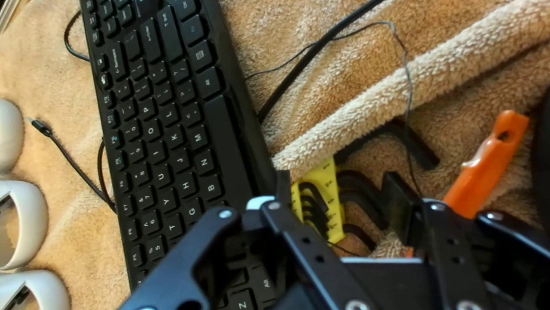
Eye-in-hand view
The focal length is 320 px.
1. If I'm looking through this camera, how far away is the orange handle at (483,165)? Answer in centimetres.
15.4 cm
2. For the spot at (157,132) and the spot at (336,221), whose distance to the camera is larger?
the spot at (157,132)
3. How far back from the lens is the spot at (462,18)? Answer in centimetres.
18.6 cm
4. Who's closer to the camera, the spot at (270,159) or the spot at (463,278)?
the spot at (463,278)
